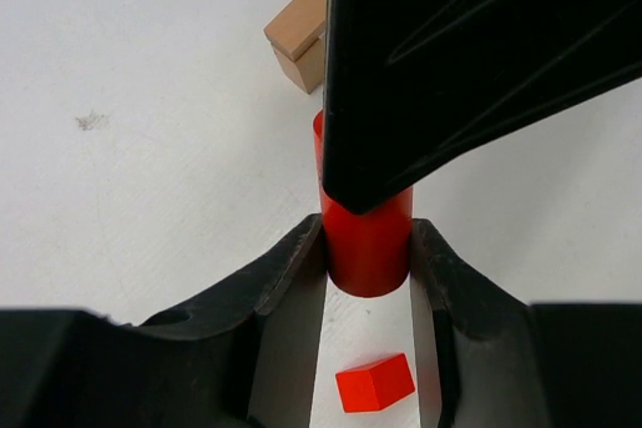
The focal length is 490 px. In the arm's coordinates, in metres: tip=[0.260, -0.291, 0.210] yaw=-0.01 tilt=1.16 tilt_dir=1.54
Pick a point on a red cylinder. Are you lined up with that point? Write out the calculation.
Red cylinder: pixel (369, 245)
Where the gripper would land if lowered vertically: (370, 227)
Error right in the image ≈ 0.000 m
Error up in the image ≈ -0.008 m
Image right, in the arm's axes = (cos(yaw), sin(yaw)) = (cos(-0.01), sin(-0.01)) = (1.000, -0.010)
Image up, in the arm's axes = (-sin(yaw), cos(yaw)) = (0.010, 1.000)
Move = error right × image right + error up × image up = 0.000 × (1.000, -0.010) + (-0.008) × (0.010, 1.000) = (0.000, -0.008) m
Target = tip + move = (0.260, -0.291) + (0.000, -0.008) = (0.260, -0.299) m
Distance to move = √(0.000² + (-0.008)²) = 0.008 m
Lined up (within 0.02 m)? 0.008 < 0.02, so yes
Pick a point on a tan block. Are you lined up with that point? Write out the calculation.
Tan block: pixel (308, 70)
Where the gripper would land if lowered vertically: (370, 227)
Error right in the image ≈ -0.043 m
Error up in the image ≈ 0.135 m
Image right, in the arm's axes = (cos(yaw), sin(yaw)) = (cos(-0.01), sin(-0.01)) = (1.000, -0.010)
Image up, in the arm's axes = (-sin(yaw), cos(yaw)) = (0.010, 1.000)
Move = error right × image right + error up × image up = -0.043 × (1.000, -0.010) + 0.135 × (0.010, 1.000) = (-0.042, 0.135) m
Target = tip + move = (0.260, -0.291) + (-0.042, 0.135) = (0.218, -0.156) m
Distance to move = √((-0.042)² + 0.135²) = 0.141 m
Lined up (within 0.02 m)? 0.141 ≥ 0.02, so no
